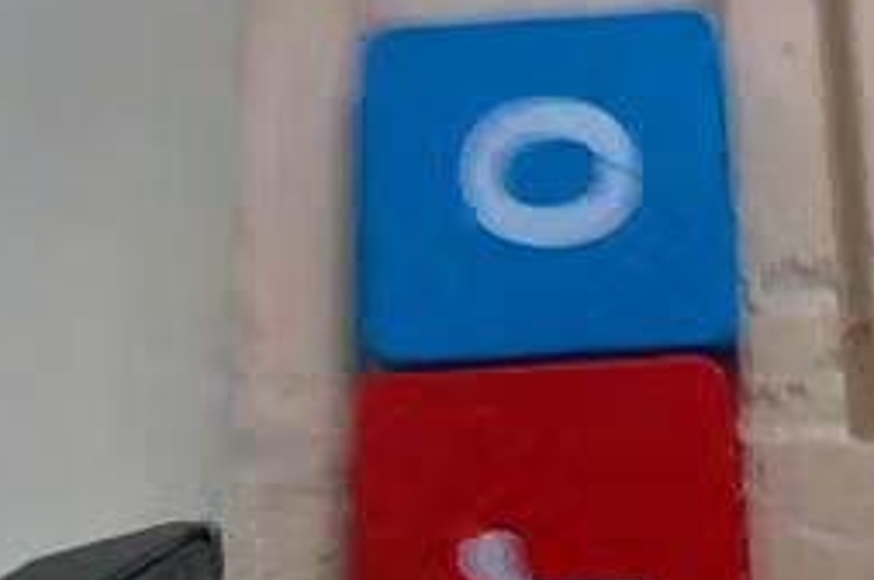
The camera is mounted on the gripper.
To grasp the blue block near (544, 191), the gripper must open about 3 cm.
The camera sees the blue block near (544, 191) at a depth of 12 cm.
